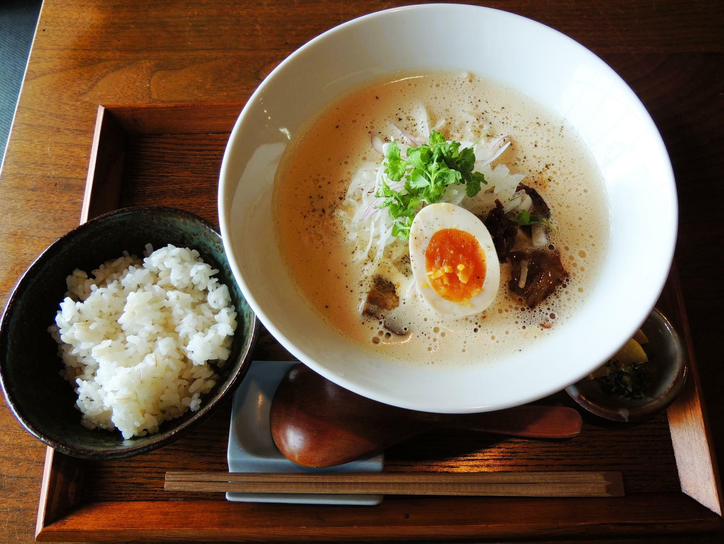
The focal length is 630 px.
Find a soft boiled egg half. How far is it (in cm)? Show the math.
Location: (453, 260)
Edges: (431, 204), (472, 313)
Size in pixels = √((472 - 431)² + (313 - 204)²) = 116 px
True size ≈ 5.7 cm
Depth = focal length × true size / size in pixels = 630 × 5.7 / 116 = 31.0 cm
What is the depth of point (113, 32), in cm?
40.3
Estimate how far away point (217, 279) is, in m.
0.329
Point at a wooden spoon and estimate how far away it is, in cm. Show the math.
Location: (381, 425)
Edges: (270, 420), (579, 425)
Size in pixels = √((579 - 270)² + (425 - 420)²) = 309 px
True size ≈ 15.3 cm
Depth = focal length × true size / size in pixels = 630 × 15.3 / 309 = 31.2 cm
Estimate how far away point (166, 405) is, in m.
0.307
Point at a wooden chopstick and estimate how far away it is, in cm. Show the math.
Location: (407, 482)
Edges: (164, 486), (620, 486)
Size in pixels = 620 - 164 = 456 px
True size ≈ 21.8 cm
Depth = focal length × true size / size in pixels = 630 × 21.8 / 456 = 30.1 cm
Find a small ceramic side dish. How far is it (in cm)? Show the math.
Location: (656, 385)
Edges: (596, 414), (682, 343)
Size in pixels = √((682 - 596)² + (414 - 343)²) = 112 px
True size ≈ 5.6 cm
Depth = focal length × true size / size in pixels = 630 × 5.6 / 112 = 31.5 cm
